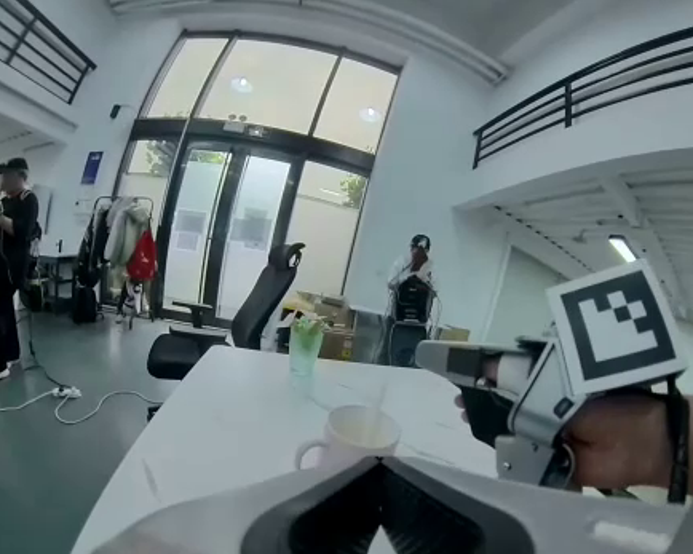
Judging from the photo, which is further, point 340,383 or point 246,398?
point 340,383

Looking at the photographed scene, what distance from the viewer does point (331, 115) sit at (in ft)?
10.136

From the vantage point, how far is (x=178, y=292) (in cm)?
292.3

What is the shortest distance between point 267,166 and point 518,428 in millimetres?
3464

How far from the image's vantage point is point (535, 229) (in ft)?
10.174

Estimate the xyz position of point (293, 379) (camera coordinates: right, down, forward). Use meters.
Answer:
(-0.120, 0.216, 0.485)

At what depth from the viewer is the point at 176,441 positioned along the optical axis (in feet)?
0.733

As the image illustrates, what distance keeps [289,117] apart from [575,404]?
3.757 meters

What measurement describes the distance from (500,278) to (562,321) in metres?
3.718

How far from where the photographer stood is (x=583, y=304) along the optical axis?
9.9 cm

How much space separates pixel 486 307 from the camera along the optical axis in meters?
3.176

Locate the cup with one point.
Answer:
(356, 433)

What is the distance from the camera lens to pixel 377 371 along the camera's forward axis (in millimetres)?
646

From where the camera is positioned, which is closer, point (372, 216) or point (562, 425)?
point (562, 425)

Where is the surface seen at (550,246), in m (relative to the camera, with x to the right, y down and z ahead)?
(3.279, -0.664, 3.248)

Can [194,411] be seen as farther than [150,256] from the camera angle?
No

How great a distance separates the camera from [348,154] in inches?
121.26

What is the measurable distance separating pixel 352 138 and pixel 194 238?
238.6cm
